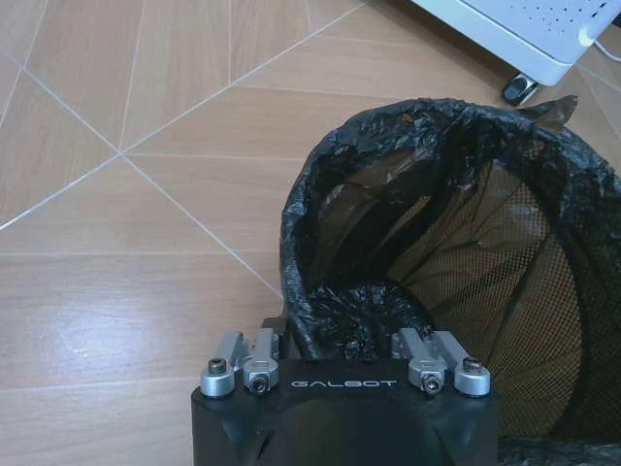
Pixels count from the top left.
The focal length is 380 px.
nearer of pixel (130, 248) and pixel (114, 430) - Pixel (114, 430)
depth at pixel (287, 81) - 61.1 centimetres
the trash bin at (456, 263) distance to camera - 36.4 centimetres
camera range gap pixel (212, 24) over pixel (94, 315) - 24.1 centimetres
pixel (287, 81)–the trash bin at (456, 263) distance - 41.2 centimetres
